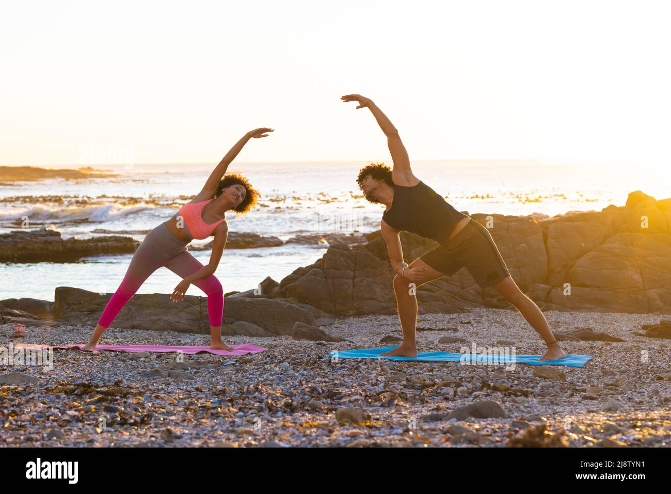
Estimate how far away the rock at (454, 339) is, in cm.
878.9
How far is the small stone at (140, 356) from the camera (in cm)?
694.5
